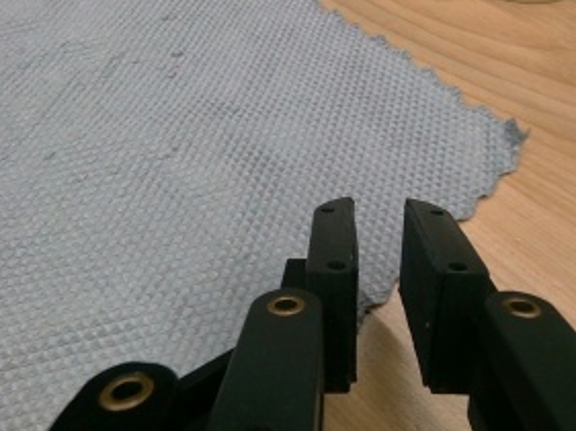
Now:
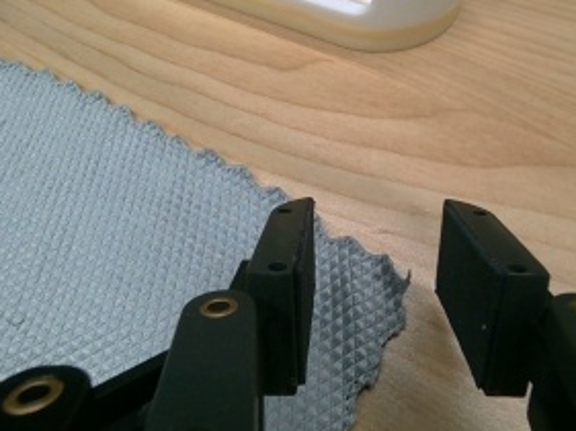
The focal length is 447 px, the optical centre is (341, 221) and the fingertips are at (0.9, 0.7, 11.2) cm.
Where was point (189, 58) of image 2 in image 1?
out of view
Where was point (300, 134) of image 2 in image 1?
[444, 41]
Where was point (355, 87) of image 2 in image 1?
[490, 20]
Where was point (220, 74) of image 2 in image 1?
out of view
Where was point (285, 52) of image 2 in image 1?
out of view
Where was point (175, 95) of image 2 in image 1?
out of view
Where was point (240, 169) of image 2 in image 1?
[401, 52]
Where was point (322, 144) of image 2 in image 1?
[461, 51]
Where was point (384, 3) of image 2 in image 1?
out of view
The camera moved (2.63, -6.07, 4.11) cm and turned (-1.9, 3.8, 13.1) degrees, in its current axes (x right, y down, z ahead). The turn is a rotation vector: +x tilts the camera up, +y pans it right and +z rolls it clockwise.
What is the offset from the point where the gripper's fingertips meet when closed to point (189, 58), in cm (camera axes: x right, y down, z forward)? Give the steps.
In image 1: out of view, so can't triangulate
Depth by eye ≈ 17.0 cm
Right of the camera = (x − centre x) × depth ÷ focal length = (189 − 341) × 17.0 ÷ 447 = -5.8 cm
Down from the camera = (y − centre y) × depth ÷ focal length = (58 − 221) × 17.0 ÷ 447 = -6.2 cm
From the fingertips = (right, down, depth) − fingertips = (-5.8, -6.2, 17.0) − (0.9, 0.7, 11.2) = (-6.7, -6.9, 5.8) cm
If I closed now, would that point be between the fingertips? no
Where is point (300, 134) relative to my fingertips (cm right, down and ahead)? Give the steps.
In image 1: (444, 41)
Lens distortion: small
With the camera's turn undone = (444, 41) rotated by (1.9, -3.8, -13.1) degrees = (370, 10)
Parallax in y = 10 − 134 = -124 px
Pixels from centre = 10 − 221 = -211 px
Depth = (focal length × move down − pixels from centre × move ahead) ÷ parallax = (447 × (-6.07) − (-211) × 4.11) ÷ (-124) = (-2713.29 − (-867.21)) ÷ (-124) = -1846.08 ÷ (-124) = 14.9 cm
Right of the camera = (x − centre x) × depth ÷ focal length = (300 − 341) × 14.9 ÷ 447 = -1.4 cm
Down from the camera = (y − centre y) × depth ÷ focal length = (134 − 221) × 14.9 ÷ 447 = -2.9 cm
From the fingertips = (right, down, depth) − fingertips = (-1.4, -2.9, 14.9) − (0.9, 0.7, 11.2) = (-2.3, -3.6, 3.7) cm
If I closed now, would that point be between the fingertips? no
